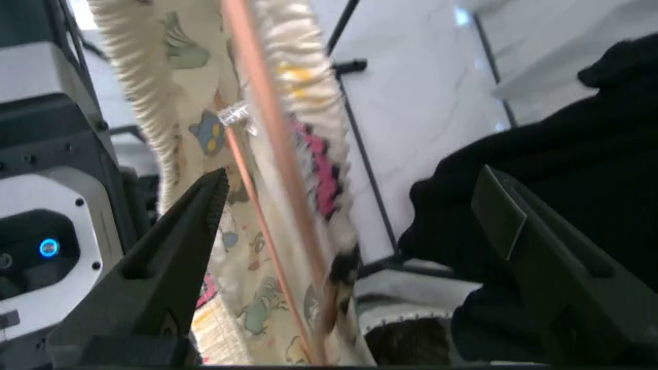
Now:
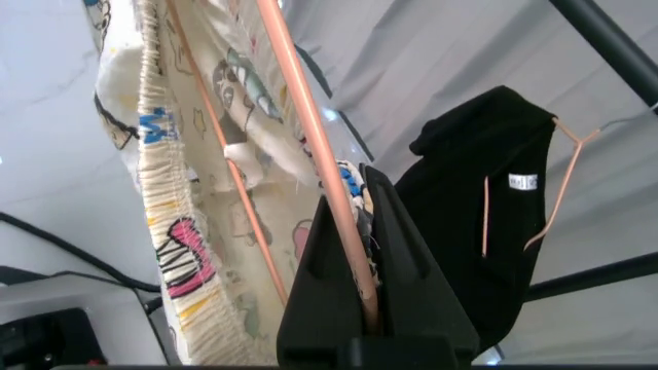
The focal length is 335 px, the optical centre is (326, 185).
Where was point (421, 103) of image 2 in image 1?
[593, 15]
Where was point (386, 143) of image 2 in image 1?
[523, 63]
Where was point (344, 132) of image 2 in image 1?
[473, 42]
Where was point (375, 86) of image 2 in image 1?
out of view
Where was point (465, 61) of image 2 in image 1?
out of view
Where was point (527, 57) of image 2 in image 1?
out of view
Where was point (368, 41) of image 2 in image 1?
out of view
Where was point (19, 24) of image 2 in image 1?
out of view
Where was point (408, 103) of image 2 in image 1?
[574, 13]
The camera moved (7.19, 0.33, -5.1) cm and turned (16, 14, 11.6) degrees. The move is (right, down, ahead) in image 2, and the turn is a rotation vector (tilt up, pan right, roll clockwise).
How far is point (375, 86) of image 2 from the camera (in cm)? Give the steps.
Match in image 1: out of view, so can't triangulate
Depth by eye ≈ 158.4 cm
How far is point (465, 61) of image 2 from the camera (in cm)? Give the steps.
Match in image 1: out of view, so can't triangulate
Depth by eye ≈ 122.3 cm
